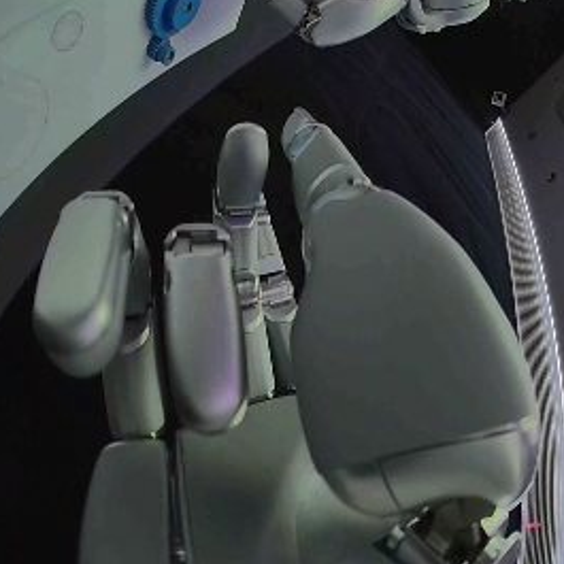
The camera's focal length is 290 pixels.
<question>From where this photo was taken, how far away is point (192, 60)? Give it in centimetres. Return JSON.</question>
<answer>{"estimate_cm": 31.4}</answer>
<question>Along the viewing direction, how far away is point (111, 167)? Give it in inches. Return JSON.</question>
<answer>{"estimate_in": 11.5}</answer>
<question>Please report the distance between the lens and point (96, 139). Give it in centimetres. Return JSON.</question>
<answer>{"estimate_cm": 23.9}</answer>
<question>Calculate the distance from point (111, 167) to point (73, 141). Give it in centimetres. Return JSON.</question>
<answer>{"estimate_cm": 9.8}</answer>
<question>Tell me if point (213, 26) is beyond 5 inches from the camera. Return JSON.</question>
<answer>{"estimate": true}</answer>
